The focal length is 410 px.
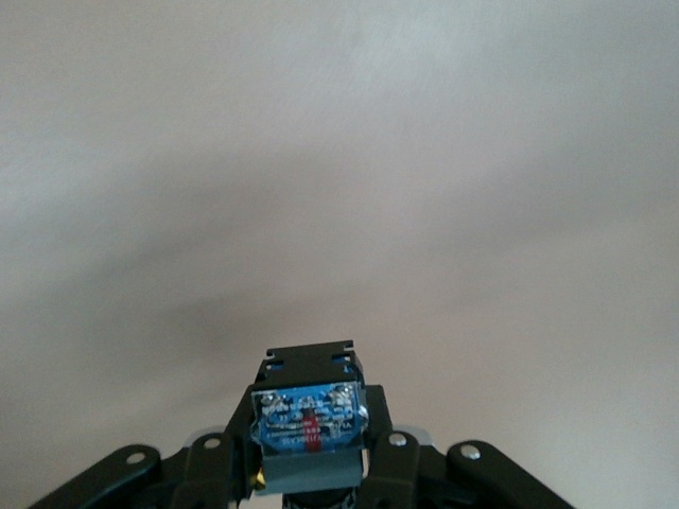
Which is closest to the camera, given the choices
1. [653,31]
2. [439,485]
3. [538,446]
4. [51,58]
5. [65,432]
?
[439,485]

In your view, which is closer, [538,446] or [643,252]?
[643,252]

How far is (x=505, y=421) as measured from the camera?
368 millimetres

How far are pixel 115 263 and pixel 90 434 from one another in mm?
149

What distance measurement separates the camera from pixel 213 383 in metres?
0.323

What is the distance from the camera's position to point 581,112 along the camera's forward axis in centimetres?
28.7

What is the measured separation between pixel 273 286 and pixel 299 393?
186 mm

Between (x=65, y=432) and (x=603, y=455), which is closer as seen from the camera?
(x=65, y=432)

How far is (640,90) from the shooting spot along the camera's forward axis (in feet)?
0.941

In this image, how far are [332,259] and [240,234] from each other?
68mm

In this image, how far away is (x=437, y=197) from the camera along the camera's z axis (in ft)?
0.969

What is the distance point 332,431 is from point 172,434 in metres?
0.268

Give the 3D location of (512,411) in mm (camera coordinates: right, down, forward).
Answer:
(153, 140, 366)

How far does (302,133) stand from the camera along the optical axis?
0.271m

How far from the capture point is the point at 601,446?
0.393 m

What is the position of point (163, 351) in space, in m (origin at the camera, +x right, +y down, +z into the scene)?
(-0.135, 0.072, 0.310)

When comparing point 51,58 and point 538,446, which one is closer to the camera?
point 51,58

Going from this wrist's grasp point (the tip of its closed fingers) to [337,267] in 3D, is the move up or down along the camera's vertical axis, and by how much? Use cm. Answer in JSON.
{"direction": "up", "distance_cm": 5.1}

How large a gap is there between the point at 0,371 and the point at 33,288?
74 mm

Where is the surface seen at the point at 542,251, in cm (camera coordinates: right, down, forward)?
(15.6, -0.3, 31.9)

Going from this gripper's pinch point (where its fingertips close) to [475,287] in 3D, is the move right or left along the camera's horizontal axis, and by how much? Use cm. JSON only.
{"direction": "right", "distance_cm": 11.6}

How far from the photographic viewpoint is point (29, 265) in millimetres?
279

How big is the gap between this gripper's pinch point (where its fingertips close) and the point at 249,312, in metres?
0.156

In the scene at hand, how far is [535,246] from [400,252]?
0.107 metres

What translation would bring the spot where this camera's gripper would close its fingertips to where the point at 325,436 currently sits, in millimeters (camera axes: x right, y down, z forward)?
(6, -6, -42)

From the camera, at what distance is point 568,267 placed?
0.326 metres

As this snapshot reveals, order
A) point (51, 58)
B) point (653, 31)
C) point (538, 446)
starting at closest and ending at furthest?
point (51, 58) → point (653, 31) → point (538, 446)
